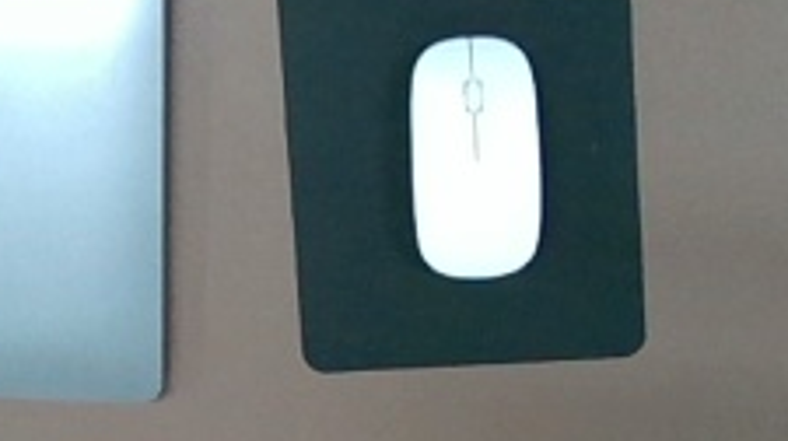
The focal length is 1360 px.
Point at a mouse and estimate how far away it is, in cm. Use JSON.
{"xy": [474, 89], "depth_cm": 63.5}
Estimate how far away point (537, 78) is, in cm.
63.8
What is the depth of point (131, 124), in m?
0.649
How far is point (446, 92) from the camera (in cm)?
63.6
